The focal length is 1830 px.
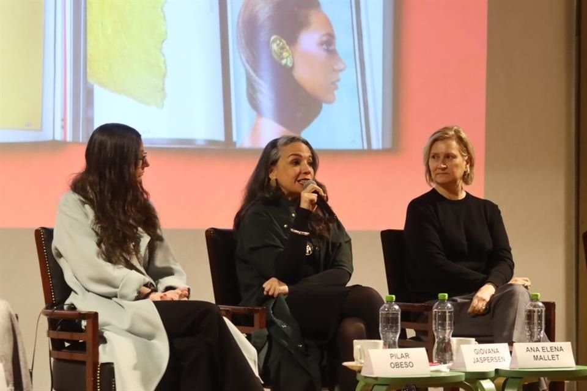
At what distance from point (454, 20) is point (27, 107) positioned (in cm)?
249

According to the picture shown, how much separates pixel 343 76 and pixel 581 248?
1810mm

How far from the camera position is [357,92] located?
30.6ft

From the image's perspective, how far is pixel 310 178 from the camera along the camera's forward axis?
24.0 feet

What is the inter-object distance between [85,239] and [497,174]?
4.25 meters

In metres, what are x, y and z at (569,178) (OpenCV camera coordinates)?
(1.53, -0.10, 10.12)

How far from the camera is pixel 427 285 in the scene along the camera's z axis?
749 cm

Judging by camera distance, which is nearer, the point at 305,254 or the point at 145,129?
the point at 305,254

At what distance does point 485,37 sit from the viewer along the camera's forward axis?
9.87m

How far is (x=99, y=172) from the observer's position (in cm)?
644

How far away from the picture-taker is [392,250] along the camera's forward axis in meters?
7.80

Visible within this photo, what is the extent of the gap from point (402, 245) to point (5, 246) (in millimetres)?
2078

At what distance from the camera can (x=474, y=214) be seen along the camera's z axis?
25.6ft

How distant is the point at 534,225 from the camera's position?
10062 mm

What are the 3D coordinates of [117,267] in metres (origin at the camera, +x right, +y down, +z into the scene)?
(-0.60, 0.24, 6.20)

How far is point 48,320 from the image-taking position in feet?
20.1

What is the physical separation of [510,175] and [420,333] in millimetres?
2829

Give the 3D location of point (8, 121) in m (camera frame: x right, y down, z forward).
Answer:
(-1.32, -0.34, 8.50)

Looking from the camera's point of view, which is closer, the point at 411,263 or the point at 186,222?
the point at 411,263

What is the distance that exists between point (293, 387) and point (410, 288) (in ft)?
4.62
